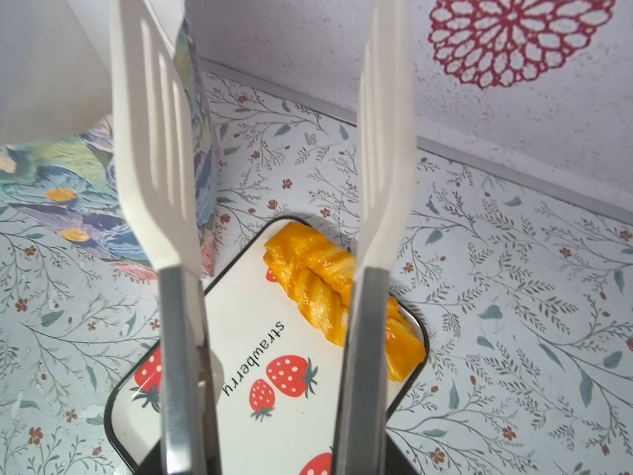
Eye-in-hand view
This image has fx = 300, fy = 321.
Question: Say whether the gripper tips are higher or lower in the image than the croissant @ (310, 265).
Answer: Lower.

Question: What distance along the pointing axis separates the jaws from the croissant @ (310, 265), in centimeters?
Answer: Roughly 28.2 cm.

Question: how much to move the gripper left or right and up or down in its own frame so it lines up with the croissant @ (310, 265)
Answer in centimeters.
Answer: 4.2 cm right, 8.9 cm down.

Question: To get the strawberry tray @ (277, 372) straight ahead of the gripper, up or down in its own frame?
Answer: Down.

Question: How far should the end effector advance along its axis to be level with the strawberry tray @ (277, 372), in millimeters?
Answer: Roughly 219 mm.

